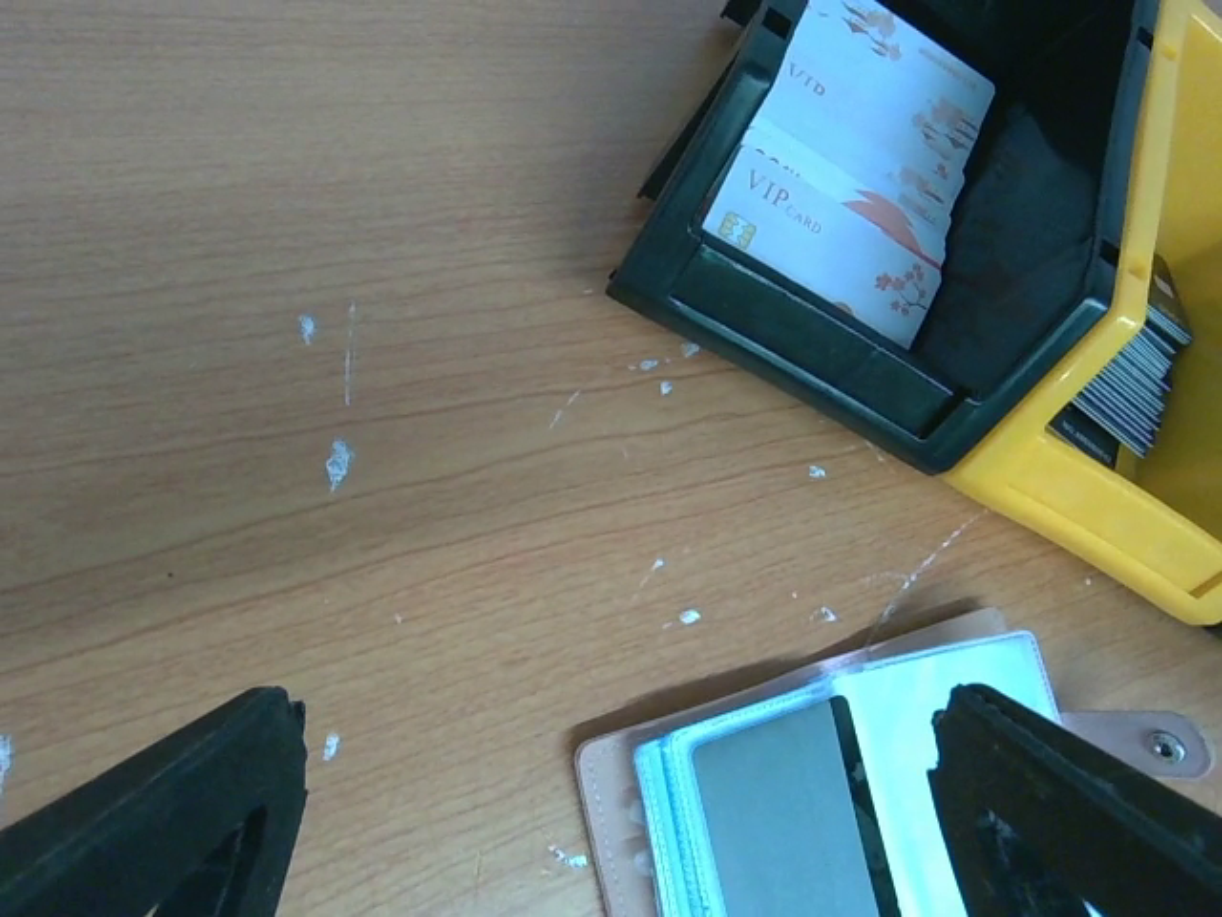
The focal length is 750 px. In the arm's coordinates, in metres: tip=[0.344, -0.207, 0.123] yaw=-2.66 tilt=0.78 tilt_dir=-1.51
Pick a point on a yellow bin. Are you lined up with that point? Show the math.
Yellow bin: at (1142, 520)
Spot straight below the gripper: (458, 698)
Error right in the image ≈ 0.204 m
Error up in the image ≈ 0.052 m
Image right, in the arm's axes = (cos(yaw), sin(yaw)) = (cos(-2.66), sin(-2.66)) = (-0.886, -0.463)
Image up, in the arm's axes = (-sin(yaw), cos(yaw)) = (0.463, -0.886)
Move = error right × image right + error up × image up = 0.204 × (-0.886, -0.463) + 0.052 × (0.463, -0.886) = (-0.157, -0.141) m
Target = tip + move = (0.344, -0.207) + (-0.157, -0.141) = (0.187, -0.348) m
Distance to move = √((-0.157)² + (-0.141)²) = 0.211 m
Lined up (within 0.02 m)? 0.211 ≥ 0.02, so no
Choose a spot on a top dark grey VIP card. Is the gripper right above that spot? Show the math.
Top dark grey VIP card: at (787, 803)
Spot straight below the gripper: (458, 698)
Error right in the image ≈ 0.089 m
Error up in the image ≈ -0.028 m
Image right, in the arm's axes = (cos(yaw), sin(yaw)) = (cos(-2.66), sin(-2.66)) = (-0.886, -0.463)
Image up, in the arm's axes = (-sin(yaw), cos(yaw)) = (0.463, -0.886)
Move = error right × image right + error up × image up = 0.089 × (-0.886, -0.463) + (-0.028) × (0.463, -0.886) = (-0.092, -0.016) m
Target = tip + move = (0.344, -0.207) + (-0.092, -0.016) = (0.252, -0.223) m
Distance to move = √((-0.092)² + (-0.016)²) = 0.093 m
Lined up (within 0.02 m)? 0.093 ≥ 0.02, so no
